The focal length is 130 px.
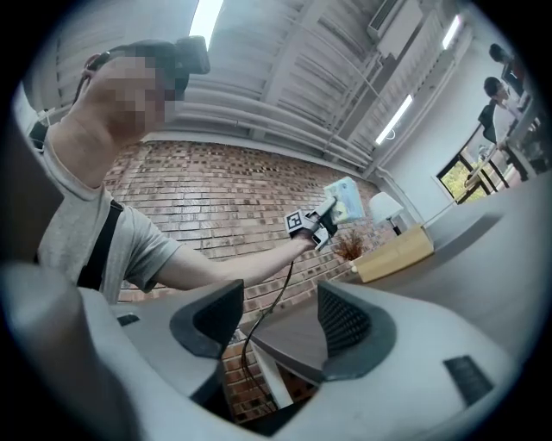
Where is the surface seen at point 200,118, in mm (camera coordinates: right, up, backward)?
(-791, 1039, -1032)

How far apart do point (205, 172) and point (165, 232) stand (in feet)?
1.812

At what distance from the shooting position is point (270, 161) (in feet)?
4.537

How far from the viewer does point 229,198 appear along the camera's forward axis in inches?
33.36

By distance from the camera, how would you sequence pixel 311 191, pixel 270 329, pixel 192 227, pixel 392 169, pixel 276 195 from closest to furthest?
pixel 270 329 < pixel 192 227 < pixel 276 195 < pixel 311 191 < pixel 392 169

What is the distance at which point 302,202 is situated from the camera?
45.38 inches

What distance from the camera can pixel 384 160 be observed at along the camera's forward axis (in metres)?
2.584

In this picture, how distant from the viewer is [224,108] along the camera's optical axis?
1.055 meters

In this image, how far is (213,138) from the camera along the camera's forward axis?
1.236m

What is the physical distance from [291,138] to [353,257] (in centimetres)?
162.3

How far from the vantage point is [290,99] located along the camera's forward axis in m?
1.483

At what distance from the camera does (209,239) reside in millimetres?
632

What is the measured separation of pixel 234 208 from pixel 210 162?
536mm

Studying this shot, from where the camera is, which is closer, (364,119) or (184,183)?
(184,183)

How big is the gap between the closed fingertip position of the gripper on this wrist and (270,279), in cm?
59.4

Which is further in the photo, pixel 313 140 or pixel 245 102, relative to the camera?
pixel 313 140

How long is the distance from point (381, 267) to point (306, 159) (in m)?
1.932

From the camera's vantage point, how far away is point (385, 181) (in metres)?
2.916

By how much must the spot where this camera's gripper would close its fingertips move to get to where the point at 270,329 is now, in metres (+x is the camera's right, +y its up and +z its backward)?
(-0.008, -0.203, -0.141)

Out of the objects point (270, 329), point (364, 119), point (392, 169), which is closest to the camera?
point (270, 329)

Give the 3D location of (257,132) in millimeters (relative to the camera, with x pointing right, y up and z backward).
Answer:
(-256, 1130, -1506)

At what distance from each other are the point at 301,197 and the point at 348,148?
75.96 inches

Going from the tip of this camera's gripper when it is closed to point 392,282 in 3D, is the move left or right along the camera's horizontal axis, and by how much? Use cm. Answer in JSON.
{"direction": "right", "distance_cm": 24.5}

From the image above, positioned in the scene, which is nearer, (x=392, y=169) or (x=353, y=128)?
(x=353, y=128)

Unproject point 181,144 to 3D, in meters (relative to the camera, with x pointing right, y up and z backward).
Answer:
(-0.926, 0.724, -0.994)

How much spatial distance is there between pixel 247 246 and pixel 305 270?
1.249ft

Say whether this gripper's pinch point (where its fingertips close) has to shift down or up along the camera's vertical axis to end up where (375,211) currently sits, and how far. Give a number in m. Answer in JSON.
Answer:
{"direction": "up", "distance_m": 0.096}
